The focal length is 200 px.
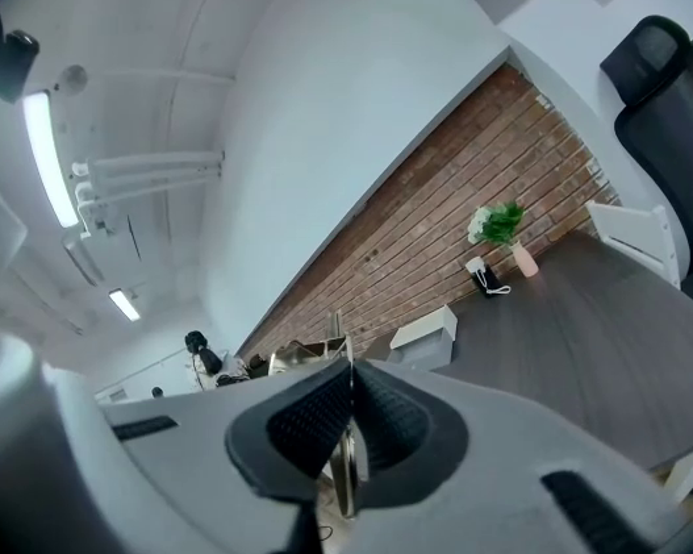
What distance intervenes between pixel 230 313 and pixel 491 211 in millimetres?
3257

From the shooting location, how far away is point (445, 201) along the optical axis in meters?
0.766

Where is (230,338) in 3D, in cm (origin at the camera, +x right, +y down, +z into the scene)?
(-220.3, 120.4, 344.0)

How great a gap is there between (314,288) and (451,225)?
105.4 cm

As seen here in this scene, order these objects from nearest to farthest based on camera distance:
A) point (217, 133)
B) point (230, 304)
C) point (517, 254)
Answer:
1. point (517, 254)
2. point (217, 133)
3. point (230, 304)

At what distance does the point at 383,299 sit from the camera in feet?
3.795

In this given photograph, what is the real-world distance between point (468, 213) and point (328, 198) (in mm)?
673

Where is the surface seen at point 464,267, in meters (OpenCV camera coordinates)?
(0.535, -0.036, 0.815)

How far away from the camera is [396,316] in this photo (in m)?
1.140

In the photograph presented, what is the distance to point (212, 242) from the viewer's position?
2.294 meters

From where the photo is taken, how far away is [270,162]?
1128mm

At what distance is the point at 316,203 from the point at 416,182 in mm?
530

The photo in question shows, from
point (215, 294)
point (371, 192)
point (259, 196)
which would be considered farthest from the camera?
point (215, 294)

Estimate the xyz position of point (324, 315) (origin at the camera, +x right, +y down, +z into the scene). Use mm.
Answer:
(-177, 303, 1555)

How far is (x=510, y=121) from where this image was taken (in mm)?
483

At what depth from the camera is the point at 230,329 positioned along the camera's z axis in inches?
124.13

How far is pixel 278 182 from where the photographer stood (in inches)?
45.26

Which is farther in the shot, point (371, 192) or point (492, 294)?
point (371, 192)

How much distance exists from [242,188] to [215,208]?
782 millimetres

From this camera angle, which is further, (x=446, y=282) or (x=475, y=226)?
(x=446, y=282)

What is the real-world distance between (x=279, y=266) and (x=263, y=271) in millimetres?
282

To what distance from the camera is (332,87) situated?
705 mm

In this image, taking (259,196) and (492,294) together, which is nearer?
(492,294)
